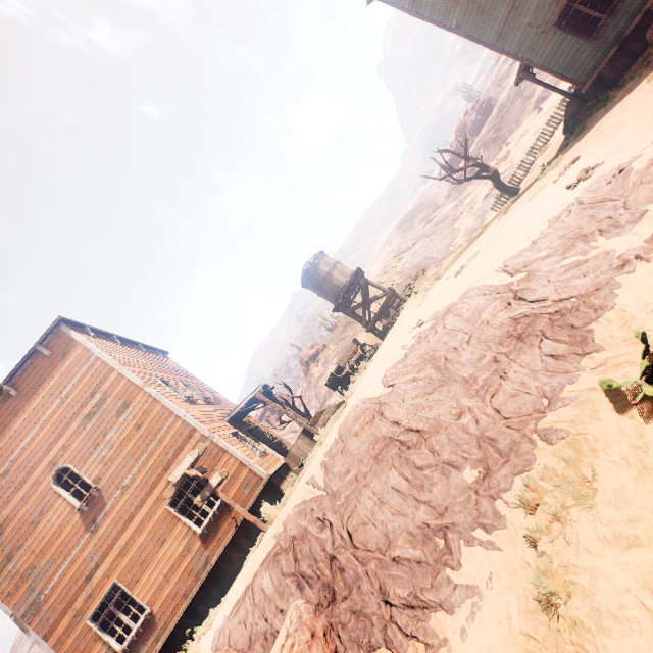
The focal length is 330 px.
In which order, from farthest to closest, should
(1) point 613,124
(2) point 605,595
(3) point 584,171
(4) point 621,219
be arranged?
(1) point 613,124, (3) point 584,171, (4) point 621,219, (2) point 605,595

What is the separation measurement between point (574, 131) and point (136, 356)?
917 inches

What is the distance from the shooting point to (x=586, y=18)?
15008 mm

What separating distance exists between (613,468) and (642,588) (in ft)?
3.65

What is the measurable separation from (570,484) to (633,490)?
0.60m

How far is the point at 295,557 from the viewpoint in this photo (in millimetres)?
5734

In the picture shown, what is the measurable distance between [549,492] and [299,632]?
3994 mm

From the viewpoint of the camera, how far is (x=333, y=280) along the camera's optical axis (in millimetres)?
19500

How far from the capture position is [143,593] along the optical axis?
34.8ft

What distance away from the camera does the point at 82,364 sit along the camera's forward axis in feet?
40.9

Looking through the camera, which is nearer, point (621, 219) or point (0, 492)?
point (621, 219)

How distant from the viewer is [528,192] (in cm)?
1238

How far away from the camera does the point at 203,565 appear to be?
1074 cm

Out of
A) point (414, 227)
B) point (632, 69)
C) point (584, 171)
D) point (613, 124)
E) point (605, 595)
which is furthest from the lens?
point (414, 227)

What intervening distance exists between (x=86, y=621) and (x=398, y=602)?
12.0 metres

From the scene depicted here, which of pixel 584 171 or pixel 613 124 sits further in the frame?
pixel 613 124

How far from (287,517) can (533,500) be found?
4560 mm

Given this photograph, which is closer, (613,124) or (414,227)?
(613,124)

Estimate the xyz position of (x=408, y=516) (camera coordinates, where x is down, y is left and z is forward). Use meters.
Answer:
(2.85, -1.23, 4.89)

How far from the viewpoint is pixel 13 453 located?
11.8m

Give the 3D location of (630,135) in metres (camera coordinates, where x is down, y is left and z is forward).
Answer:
(-3.58, -5.68, 6.11)

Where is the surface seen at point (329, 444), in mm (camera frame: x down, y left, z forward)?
(2484, -54, 6883)

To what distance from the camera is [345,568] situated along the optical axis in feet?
16.8
